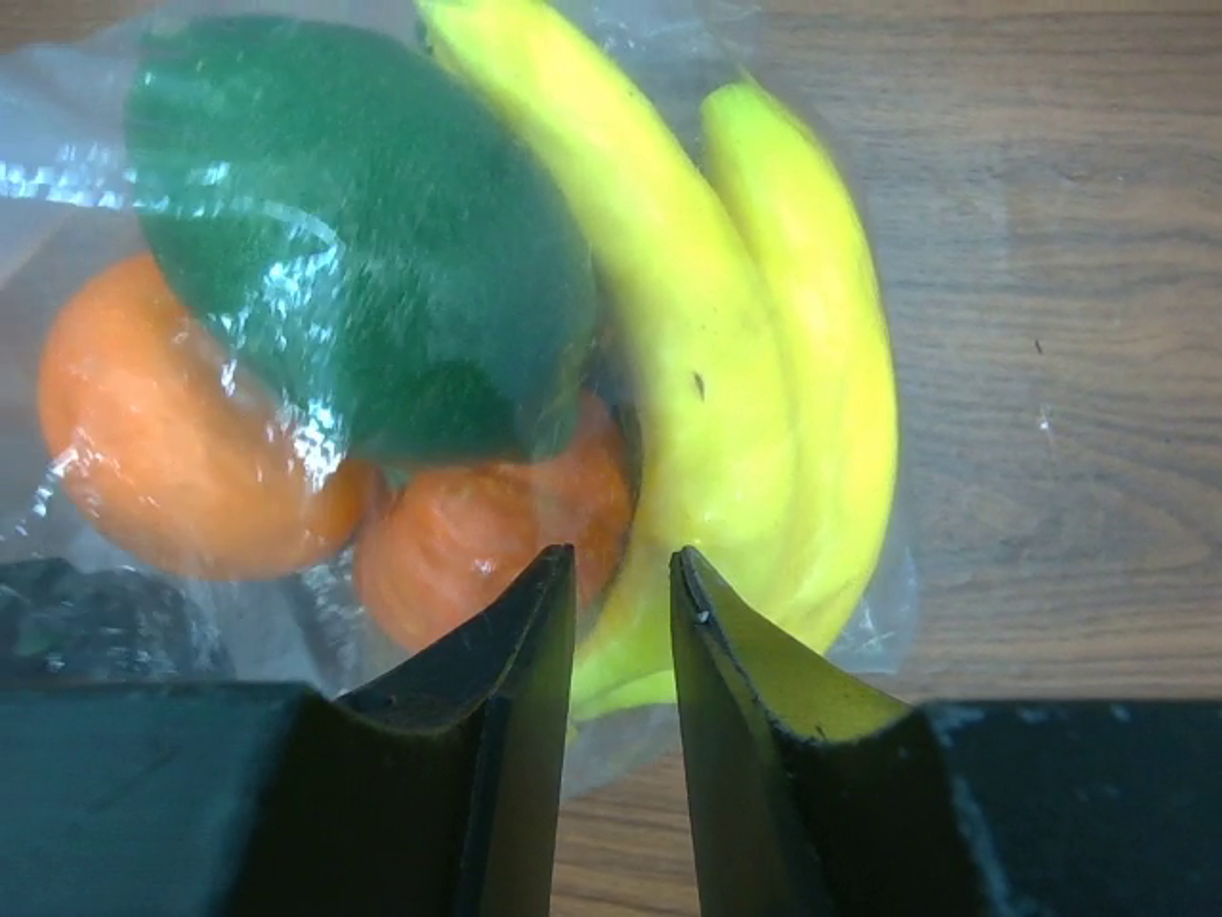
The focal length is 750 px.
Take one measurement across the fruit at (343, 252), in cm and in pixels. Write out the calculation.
Physical size: about 6.3 cm
Endpoints: (239, 354), (489, 112)
Size in pixels = sqrt((489 - 239)^2 + (354 - 112)^2) = 348 px
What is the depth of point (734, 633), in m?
0.10
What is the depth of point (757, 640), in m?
0.10
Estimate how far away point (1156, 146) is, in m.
0.20
